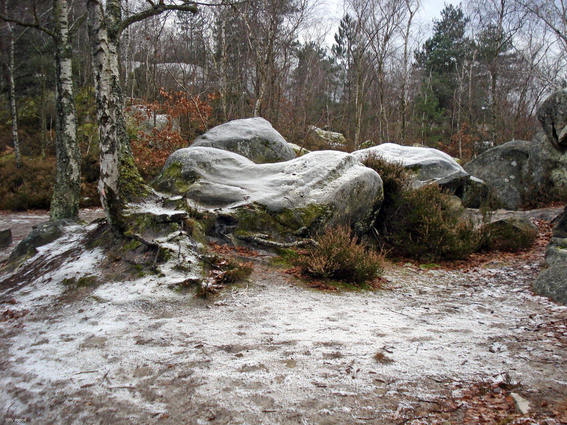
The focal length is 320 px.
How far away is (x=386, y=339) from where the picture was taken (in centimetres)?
335

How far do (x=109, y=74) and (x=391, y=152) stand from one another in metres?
8.47

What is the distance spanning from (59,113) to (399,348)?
8138mm

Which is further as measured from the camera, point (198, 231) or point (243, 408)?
point (198, 231)

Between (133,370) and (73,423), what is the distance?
599 mm

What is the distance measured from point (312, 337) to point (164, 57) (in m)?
13.2

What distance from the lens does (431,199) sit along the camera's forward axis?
24.5 ft

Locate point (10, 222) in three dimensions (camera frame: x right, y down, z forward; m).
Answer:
(-7.82, 0.28, 9.25)

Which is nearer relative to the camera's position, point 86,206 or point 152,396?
point 152,396

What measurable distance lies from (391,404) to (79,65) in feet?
75.0

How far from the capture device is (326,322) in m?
3.78

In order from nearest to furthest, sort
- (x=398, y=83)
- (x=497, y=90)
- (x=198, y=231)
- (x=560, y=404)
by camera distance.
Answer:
(x=560, y=404)
(x=198, y=231)
(x=497, y=90)
(x=398, y=83)

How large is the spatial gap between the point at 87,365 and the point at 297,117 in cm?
1592

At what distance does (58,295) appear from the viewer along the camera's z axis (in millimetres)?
4169

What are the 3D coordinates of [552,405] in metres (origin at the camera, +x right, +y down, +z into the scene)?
(1.84, 1.32, 2.23)

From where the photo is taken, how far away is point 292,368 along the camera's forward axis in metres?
2.81

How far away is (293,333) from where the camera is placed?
11.4 ft

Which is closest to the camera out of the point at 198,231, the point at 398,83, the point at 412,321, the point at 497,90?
the point at 412,321

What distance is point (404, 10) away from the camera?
637 inches

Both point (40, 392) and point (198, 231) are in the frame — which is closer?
point (40, 392)

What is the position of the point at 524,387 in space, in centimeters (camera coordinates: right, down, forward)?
(183, 133, 247)

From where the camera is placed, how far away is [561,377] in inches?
102

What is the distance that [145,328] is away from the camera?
3.41 m
